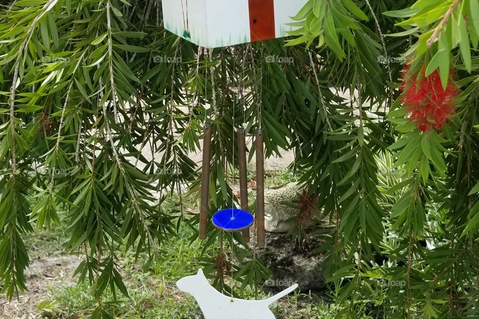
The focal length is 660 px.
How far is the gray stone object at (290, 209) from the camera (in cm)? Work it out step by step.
Endpoints: (264, 212), (320, 213)
True span ~ 25.2 cm
Span in the image = sqrt((320 - 264)**2 + (213 - 212)**2) = 56 px
Distance from the camera = focal length * true span / span in the image = 660 * 25.2 / 56 = 297.0 cm
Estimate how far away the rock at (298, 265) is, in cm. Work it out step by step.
Endpoints: (263, 260), (324, 260)
True span ~ 25.2 cm
Span in the image = 324 - 263 = 61 px
Distance from the camera = focal length * true span / span in the image = 660 * 25.2 / 61 = 272.7 cm
